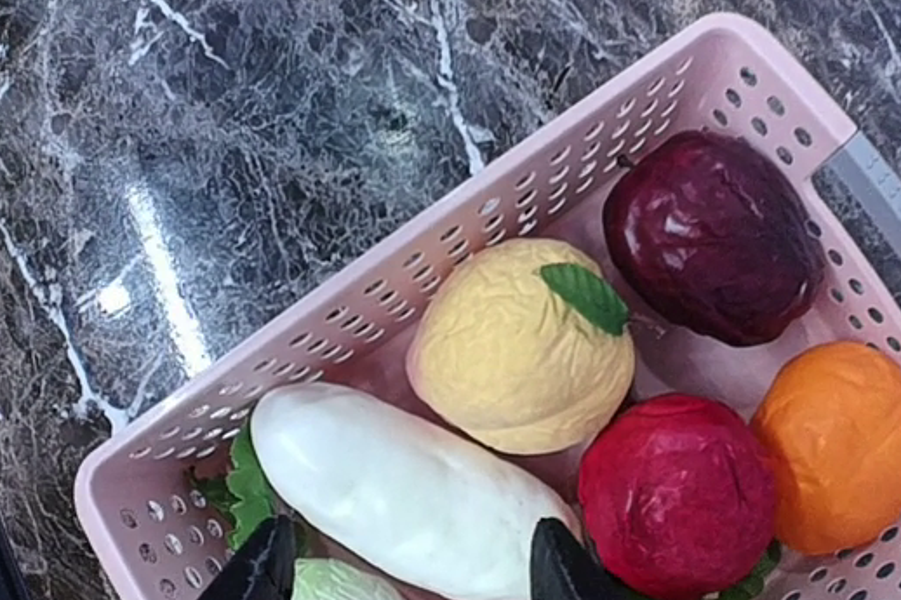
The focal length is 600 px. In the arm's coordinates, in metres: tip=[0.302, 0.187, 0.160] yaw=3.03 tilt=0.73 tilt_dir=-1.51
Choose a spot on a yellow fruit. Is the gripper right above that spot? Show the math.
Yellow fruit: pixel (505, 360)
Spot straight below the gripper: (457, 479)
Offset right in the image ≈ 0.016 m
Offset up in the image ≈ 0.038 m
Image right, in the arm's axes = (cos(yaw), sin(yaw)) = (cos(3.03), sin(3.03)) = (-0.994, 0.111)
Image up, in the arm's axes = (-sin(yaw), cos(yaw)) = (-0.111, -0.994)
Move = offset right × image right + offset up × image up = 0.016 × (-0.994, 0.111) + 0.038 × (-0.111, -0.994) = (-0.020, -0.036) m
New position = tip + move = (0.302, 0.187) + (-0.020, -0.036) = (0.282, 0.151) m
Distance to move = √((-0.020)² + (-0.036)²) = 0.041 m
Lined up (within 0.02 m)? 0.041 ≥ 0.02, so no
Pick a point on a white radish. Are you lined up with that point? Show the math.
White radish: pixel (413, 496)
Spot straight below the gripper: (457, 479)
Offset right in the image ≈ -0.014 m
Offset up in the image ≈ -0.006 m
Image right, in the arm's axes = (cos(yaw), sin(yaw)) = (cos(3.03), sin(3.03)) = (-0.994, 0.111)
Image up, in the arm's axes = (-sin(yaw), cos(yaw)) = (-0.111, -0.994)
Move = offset right × image right + offset up × image up = -0.014 × (-0.994, 0.111) + (-0.006) × (-0.111, -0.994) = (0.015, 0.004) m
New position = tip + move = (0.302, 0.187) + (0.015, 0.004) = (0.317, 0.191) m
Distance to move = √(0.015² + 0.004²) = 0.016 m
Lined up (within 0.02 m)? 0.016 < 0.02, so yes
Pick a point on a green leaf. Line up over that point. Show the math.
Green leaf: pixel (578, 286)
Spot straight below the gripper: (457, 479)
Offset right in the image ≈ 0.039 m
Offset up in the image ≈ 0.060 m
Image right, in the arm's axes = (cos(yaw), sin(yaw)) = (cos(3.03), sin(3.03)) = (-0.994, 0.111)
Image up, in the arm's axes = (-sin(yaw), cos(yaw)) = (-0.111, -0.994)
Move = offset right × image right + offset up × image up = 0.039 × (-0.994, 0.111) + 0.060 × (-0.111, -0.994) = (-0.045, -0.055) m
New position = tip + move = (0.302, 0.187) + (-0.045, -0.055) = (0.257, 0.132) m
Distance to move = √((-0.045)² + (-0.055)²) = 0.071 m
Lined up already (within 0.02 m)? 0.071 ≥ 0.02, so no
